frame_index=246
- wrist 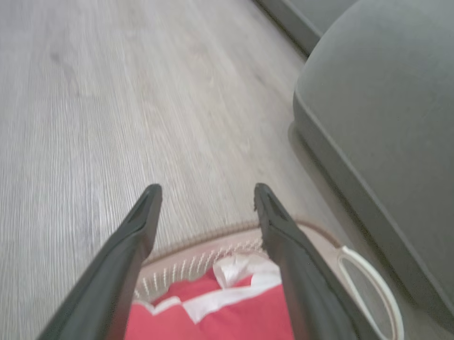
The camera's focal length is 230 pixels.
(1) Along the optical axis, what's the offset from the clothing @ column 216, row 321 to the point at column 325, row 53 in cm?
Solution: ~16.8 cm.
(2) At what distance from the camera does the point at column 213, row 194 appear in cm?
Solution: ~46.1 cm.
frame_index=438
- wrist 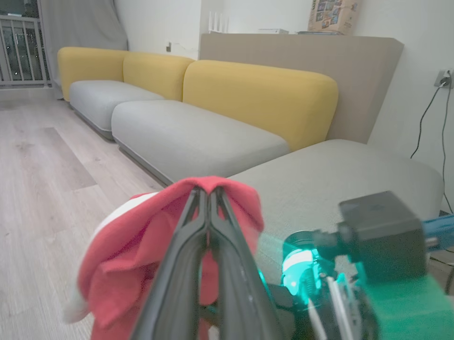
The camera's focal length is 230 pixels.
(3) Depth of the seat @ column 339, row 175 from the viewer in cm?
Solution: ~82.1 cm.
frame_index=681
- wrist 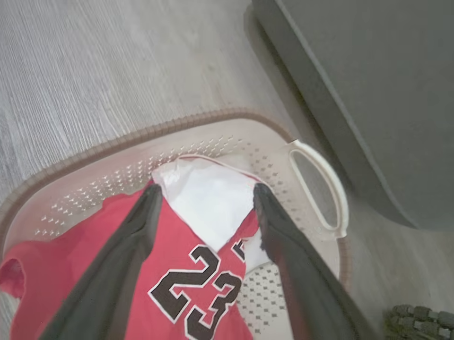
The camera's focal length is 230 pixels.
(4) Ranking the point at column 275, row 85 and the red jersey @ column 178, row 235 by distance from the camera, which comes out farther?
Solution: The point at column 275, row 85.
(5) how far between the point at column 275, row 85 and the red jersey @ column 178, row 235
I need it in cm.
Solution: ~36.8 cm.
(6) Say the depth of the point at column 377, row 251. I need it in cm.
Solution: ~48.3 cm.
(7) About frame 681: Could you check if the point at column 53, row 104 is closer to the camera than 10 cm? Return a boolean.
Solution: False
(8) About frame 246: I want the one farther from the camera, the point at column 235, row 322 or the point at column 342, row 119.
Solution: The point at column 342, row 119.
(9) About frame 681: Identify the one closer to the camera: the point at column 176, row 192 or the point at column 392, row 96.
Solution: The point at column 176, row 192.
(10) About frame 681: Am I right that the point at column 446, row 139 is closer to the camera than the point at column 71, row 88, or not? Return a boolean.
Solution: True
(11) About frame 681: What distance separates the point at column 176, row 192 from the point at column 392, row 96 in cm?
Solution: ~29.2 cm.
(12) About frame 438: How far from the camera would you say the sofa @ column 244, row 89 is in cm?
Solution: ~149.0 cm.
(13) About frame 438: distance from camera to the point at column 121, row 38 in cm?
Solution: ~309.7 cm.
